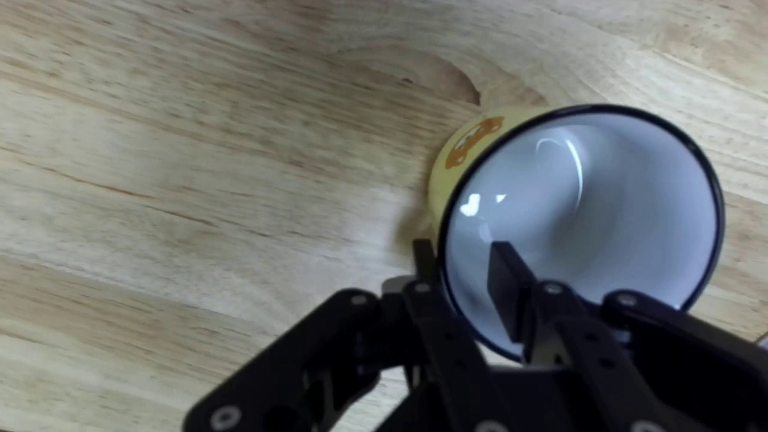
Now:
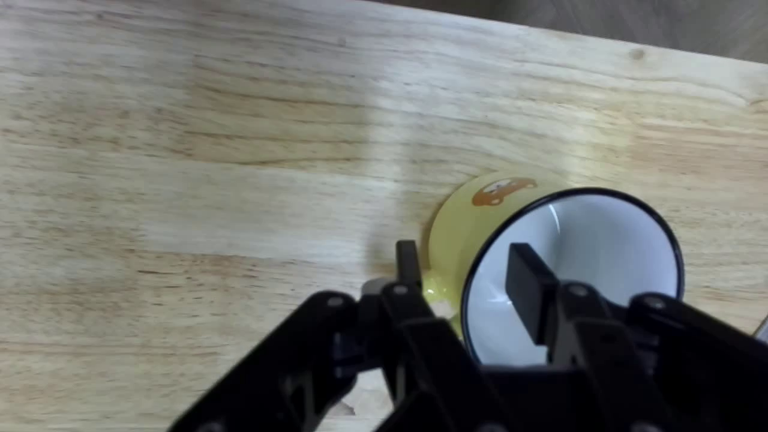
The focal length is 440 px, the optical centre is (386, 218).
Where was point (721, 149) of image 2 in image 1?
out of view
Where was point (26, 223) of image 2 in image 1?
out of view
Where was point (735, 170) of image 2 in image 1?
out of view
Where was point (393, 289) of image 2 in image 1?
on the gripper
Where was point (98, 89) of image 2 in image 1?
out of view
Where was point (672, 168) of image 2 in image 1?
out of view
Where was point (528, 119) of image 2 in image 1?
out of view
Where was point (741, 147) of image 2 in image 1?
out of view
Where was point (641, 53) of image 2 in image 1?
out of view
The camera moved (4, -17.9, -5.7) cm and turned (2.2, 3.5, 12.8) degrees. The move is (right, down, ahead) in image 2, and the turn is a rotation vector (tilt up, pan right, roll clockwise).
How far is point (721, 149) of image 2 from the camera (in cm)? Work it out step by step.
Same point in image 1: out of view, so can't triangulate
Depth by eye ≈ 26.6 cm
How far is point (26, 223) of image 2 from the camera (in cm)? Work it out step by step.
Same point in image 1: out of view, so can't triangulate
Depth by eye ≈ 22.3 cm
